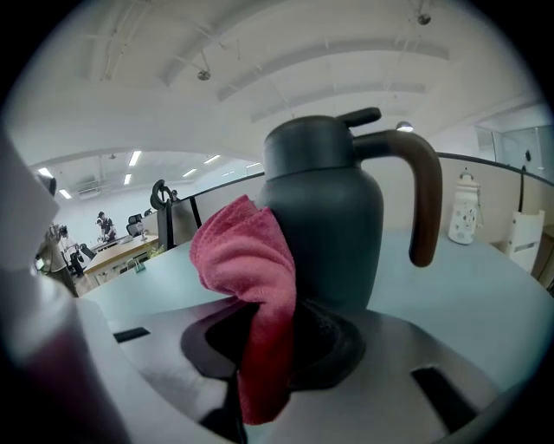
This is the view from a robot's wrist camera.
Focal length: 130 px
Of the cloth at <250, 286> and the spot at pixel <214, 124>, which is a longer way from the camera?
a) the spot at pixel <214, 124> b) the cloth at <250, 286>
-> a
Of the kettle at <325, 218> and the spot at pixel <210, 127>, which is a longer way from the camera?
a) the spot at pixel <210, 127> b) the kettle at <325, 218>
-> a
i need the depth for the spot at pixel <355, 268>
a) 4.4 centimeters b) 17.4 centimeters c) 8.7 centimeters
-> c
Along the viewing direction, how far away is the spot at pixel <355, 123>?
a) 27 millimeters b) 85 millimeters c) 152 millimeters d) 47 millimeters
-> b
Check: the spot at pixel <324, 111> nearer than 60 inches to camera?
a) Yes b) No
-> b
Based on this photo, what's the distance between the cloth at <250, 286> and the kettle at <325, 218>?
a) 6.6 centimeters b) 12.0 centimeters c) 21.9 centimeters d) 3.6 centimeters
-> a
